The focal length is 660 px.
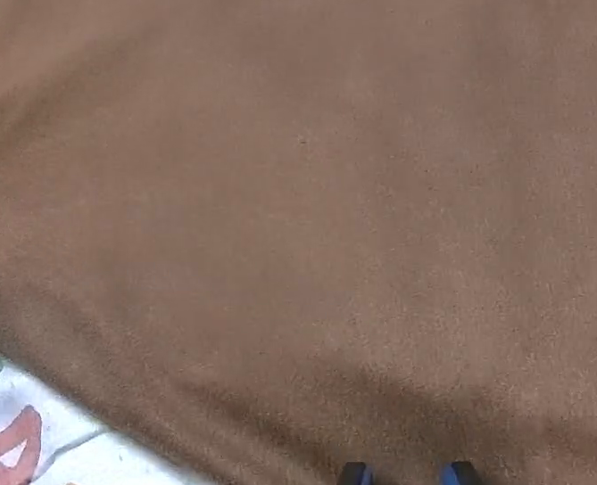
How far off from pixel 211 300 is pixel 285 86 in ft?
0.295

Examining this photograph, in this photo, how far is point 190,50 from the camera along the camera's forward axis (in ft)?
0.890

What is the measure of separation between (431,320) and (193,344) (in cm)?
6.9

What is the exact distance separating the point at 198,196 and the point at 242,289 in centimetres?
4.3

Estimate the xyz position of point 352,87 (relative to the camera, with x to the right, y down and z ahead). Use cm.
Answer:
(1.8, -5.6, 23.4)

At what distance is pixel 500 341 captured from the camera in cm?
16.5

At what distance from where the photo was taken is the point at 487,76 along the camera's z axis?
22.2 cm

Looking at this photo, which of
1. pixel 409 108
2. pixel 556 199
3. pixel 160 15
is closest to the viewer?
pixel 556 199

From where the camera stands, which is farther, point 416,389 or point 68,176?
point 68,176

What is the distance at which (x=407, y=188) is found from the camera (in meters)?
0.202

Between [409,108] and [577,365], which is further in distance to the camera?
[409,108]

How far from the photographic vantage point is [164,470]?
0.574 ft

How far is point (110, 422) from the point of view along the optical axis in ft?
0.614

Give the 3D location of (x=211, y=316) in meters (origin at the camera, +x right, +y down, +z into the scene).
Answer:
(-0.026, 0.021, 0.195)

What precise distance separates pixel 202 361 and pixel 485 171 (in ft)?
0.334

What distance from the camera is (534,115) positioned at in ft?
0.677

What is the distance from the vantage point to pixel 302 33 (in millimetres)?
259

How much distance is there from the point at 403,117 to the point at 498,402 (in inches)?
4.14

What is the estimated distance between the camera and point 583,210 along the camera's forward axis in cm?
18.1

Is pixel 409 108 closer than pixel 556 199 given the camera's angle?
No

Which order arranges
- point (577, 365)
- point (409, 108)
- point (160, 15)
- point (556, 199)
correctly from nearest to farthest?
point (577, 365) → point (556, 199) → point (409, 108) → point (160, 15)

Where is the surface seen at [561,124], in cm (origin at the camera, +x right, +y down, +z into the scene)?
(8.3, -4.0, 20.1)

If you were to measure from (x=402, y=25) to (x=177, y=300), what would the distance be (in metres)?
0.135
